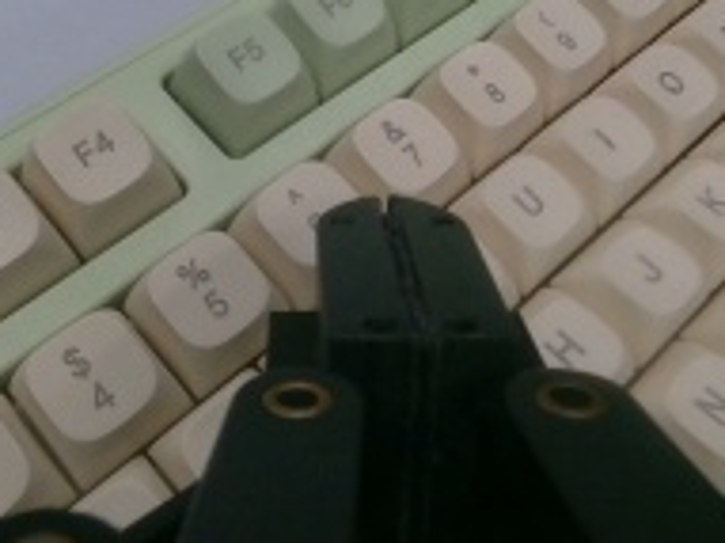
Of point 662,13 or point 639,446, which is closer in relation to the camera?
point 639,446

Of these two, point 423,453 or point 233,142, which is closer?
point 423,453

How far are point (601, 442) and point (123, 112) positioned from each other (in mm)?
83

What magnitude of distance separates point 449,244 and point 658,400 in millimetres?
44

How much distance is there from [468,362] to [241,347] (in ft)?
0.141

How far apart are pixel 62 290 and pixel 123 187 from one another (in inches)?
0.66

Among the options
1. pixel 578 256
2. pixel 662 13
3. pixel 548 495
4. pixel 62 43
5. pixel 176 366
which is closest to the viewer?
pixel 548 495

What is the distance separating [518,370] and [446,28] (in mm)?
86

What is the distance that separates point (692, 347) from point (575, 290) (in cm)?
1.8

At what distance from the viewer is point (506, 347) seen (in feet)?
0.251

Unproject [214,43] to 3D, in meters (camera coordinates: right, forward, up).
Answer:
(-0.023, 0.125, 0.036)

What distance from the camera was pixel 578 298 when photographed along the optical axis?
4.83 inches

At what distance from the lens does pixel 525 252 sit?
0.408ft

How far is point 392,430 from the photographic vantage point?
77mm

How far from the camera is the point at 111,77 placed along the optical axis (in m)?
0.129

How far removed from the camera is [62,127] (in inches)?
4.52

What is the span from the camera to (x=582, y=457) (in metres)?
0.064

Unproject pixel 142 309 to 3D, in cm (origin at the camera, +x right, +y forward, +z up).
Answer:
(-2.9, 10.9, -0.5)

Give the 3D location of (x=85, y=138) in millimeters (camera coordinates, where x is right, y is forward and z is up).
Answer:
(-40, 115, 19)

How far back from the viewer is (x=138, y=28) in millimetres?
176

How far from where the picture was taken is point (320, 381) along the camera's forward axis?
7.3 centimetres

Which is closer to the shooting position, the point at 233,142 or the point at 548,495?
the point at 548,495

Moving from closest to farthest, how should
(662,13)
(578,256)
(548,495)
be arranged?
1. (548,495)
2. (578,256)
3. (662,13)
